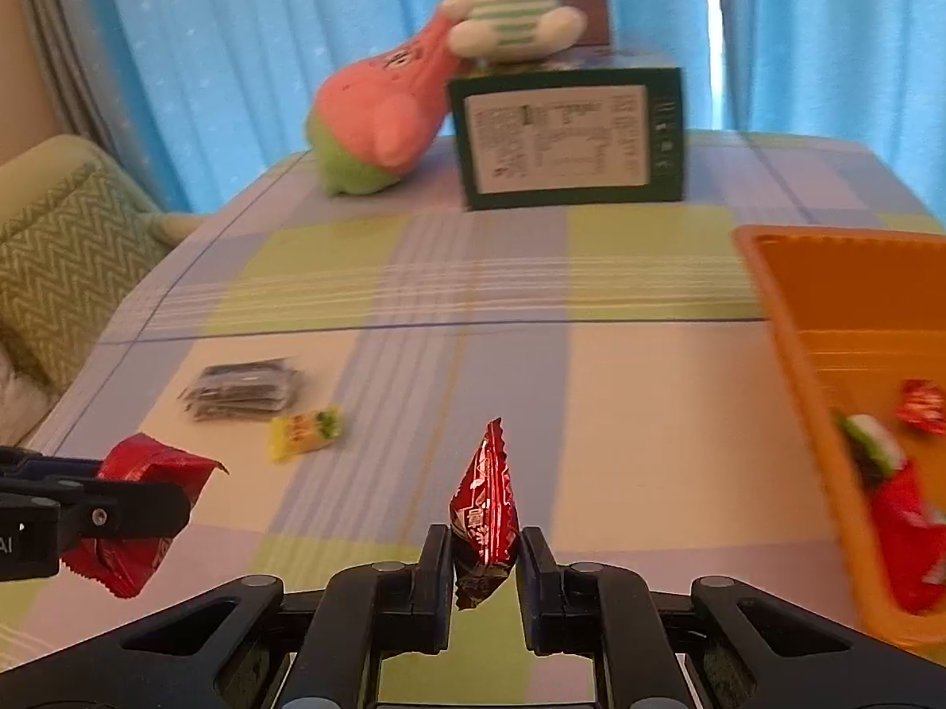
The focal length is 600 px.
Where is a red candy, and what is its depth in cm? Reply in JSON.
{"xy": [486, 514], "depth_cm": 12.2}
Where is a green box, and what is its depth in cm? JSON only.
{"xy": [569, 140], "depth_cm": 47.4}
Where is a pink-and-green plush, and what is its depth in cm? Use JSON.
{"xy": [380, 125], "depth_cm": 52.2}
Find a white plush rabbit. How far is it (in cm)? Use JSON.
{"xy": [507, 1], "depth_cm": 42.2}
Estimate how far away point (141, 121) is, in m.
1.154
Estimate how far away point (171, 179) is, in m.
1.253
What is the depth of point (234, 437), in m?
0.353
